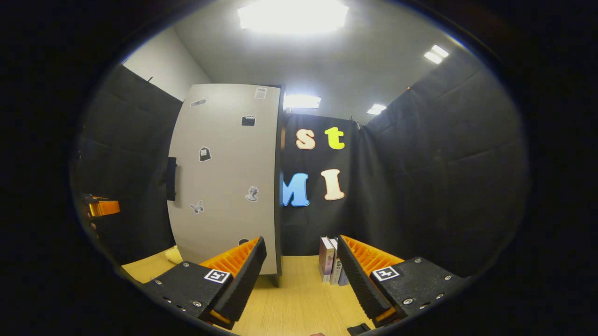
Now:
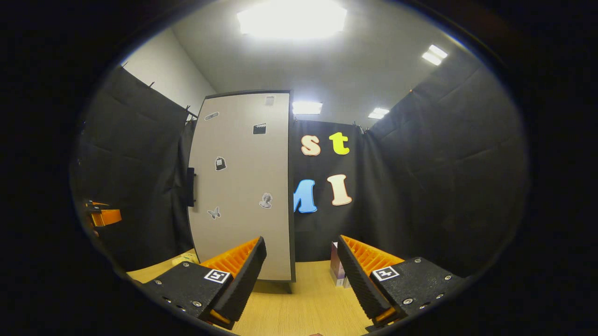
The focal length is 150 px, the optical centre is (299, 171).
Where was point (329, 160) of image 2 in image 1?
[323, 155]
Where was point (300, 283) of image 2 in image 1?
[287, 276]
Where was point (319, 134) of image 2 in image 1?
[314, 128]
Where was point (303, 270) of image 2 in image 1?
[290, 264]
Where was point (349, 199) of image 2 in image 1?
[342, 195]
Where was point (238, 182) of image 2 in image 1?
[225, 174]
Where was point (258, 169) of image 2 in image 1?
[245, 161]
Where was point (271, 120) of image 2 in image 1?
[261, 112]
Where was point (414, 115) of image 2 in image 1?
[411, 111]
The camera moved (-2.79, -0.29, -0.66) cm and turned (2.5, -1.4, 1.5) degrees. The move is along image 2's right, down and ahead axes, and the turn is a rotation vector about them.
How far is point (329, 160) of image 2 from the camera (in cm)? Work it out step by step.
Same point in image 1: (323, 155)
Lens distortion: small
Corrected for the turn = (323, 155) rotated by (-2.5, 1.4, -1.5) degrees = (326, 161)
Shift in x = 326 - 329 = -3 px, too small to triangulate
Depth by eye ≈ 128.0 cm
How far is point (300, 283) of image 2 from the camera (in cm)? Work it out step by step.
Same point in image 1: (287, 276)
Lens distortion: too large to triangulate
Depth by eye ≈ 50.5 cm
